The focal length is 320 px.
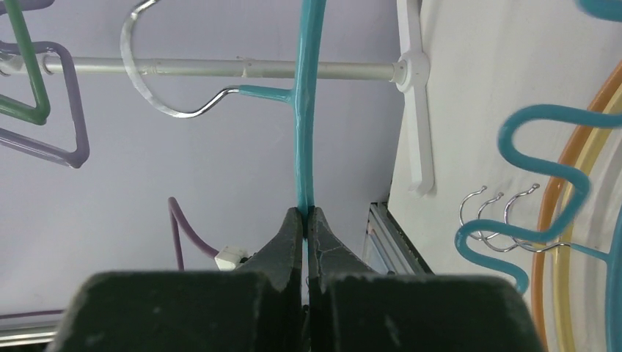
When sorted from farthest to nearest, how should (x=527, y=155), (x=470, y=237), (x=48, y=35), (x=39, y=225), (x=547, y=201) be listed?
(x=39, y=225), (x=48, y=35), (x=470, y=237), (x=527, y=155), (x=547, y=201)

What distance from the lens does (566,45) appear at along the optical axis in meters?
0.246

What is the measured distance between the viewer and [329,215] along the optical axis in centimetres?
70.5

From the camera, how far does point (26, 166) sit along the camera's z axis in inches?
22.05

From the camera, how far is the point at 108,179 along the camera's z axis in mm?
593

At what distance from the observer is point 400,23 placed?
0.483 metres

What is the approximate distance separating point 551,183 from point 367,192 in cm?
44.5

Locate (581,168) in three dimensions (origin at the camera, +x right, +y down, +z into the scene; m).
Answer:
(0.199, -0.006, 0.230)

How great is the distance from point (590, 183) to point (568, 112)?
57 millimetres

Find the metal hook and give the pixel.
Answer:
(157,103)

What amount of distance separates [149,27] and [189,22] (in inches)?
2.47

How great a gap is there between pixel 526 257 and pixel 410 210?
232mm

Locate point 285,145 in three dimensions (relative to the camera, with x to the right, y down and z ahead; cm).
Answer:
(-4.6, -6.1, 61.5)

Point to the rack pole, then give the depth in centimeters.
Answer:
[220, 68], 42.0 centimeters

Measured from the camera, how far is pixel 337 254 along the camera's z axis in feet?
0.289

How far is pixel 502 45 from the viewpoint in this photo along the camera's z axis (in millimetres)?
311

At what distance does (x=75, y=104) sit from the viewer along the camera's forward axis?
51.5 centimetres

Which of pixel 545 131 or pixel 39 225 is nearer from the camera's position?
pixel 545 131

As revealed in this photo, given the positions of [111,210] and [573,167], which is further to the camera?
[111,210]
